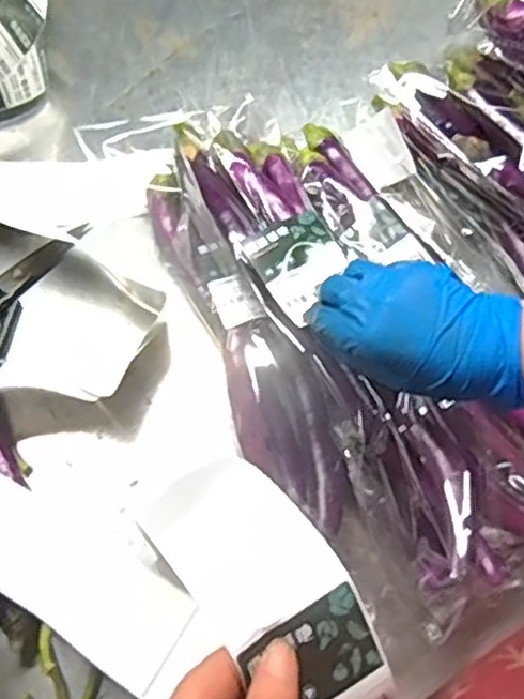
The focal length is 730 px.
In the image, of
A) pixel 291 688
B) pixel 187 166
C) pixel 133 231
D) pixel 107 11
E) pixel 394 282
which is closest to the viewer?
pixel 291 688

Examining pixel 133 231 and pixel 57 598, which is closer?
pixel 57 598

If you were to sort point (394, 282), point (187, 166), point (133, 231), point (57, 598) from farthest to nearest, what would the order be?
point (133, 231) > point (187, 166) > point (57, 598) > point (394, 282)

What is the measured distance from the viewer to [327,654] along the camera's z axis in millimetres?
326

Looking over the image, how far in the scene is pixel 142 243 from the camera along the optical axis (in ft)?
2.011

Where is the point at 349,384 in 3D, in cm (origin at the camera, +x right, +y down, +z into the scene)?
(5.6, 2.1, 47.3)

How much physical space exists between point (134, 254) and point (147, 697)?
1.068 feet

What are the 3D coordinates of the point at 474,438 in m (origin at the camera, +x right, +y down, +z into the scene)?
(0.148, 0.060, 0.514)

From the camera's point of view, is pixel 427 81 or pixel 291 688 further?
pixel 427 81

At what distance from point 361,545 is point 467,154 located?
29.9 cm

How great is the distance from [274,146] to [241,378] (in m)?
0.199

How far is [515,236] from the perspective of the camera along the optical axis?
1.933ft

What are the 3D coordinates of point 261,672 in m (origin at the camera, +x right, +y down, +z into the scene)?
(0.000, 0.128, 0.310)

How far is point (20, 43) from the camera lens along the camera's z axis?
60.5cm

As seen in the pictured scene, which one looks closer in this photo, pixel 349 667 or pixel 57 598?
pixel 349 667

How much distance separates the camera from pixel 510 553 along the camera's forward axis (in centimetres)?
49.0

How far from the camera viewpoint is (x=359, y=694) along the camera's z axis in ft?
1.092

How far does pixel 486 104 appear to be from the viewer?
550mm

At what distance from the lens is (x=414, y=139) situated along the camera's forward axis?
61.1cm

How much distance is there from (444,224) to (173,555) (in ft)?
1.111

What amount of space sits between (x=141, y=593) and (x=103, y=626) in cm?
3.2

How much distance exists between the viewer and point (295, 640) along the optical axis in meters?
0.322

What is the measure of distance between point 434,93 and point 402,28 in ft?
0.677
